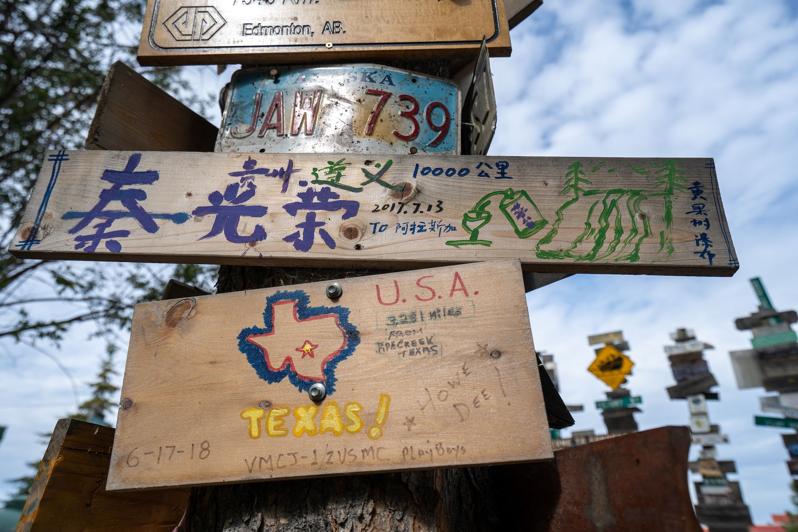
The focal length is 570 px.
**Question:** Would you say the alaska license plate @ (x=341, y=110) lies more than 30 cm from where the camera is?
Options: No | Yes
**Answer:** Yes

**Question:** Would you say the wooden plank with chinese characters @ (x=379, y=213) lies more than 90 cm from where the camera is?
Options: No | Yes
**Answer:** No

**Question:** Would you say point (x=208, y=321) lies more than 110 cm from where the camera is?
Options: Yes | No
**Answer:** No

